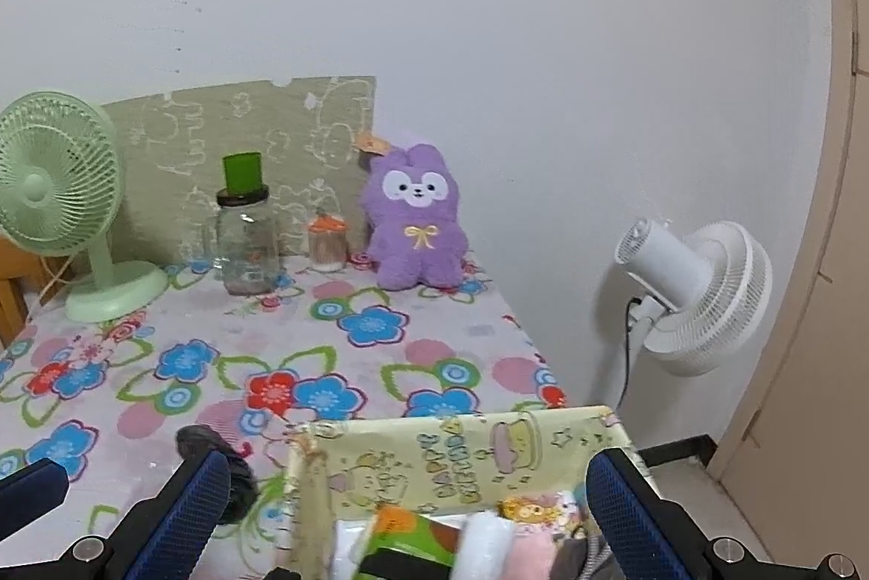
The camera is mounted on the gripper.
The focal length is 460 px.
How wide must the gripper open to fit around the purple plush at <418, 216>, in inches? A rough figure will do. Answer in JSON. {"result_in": 5}
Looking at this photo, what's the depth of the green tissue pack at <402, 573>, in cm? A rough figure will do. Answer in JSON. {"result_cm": 21}
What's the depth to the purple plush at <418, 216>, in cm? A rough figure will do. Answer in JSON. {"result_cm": 61}
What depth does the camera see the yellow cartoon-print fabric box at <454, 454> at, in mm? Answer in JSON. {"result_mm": 270}
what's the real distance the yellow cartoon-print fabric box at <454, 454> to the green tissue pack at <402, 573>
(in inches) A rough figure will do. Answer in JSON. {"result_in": 3}
